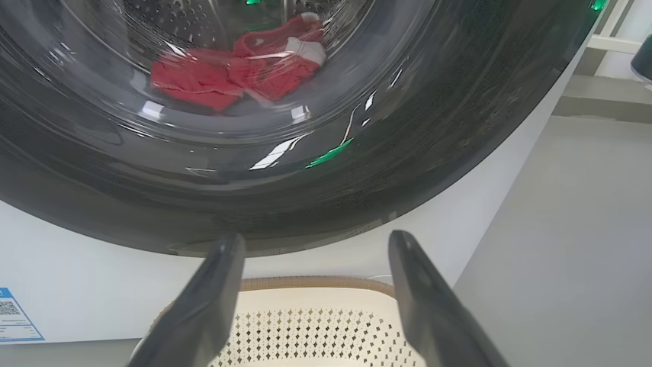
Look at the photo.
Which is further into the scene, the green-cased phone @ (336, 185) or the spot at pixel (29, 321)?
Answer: Green-cased phone not visible
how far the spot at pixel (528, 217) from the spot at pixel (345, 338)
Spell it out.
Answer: Fifty-eight centimetres
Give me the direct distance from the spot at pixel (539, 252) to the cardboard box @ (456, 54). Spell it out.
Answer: Not found
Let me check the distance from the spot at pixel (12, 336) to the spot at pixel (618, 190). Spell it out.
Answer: One hundred thirty-two centimetres
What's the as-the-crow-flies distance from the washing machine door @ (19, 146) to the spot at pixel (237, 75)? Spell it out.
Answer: Eighteen centimetres
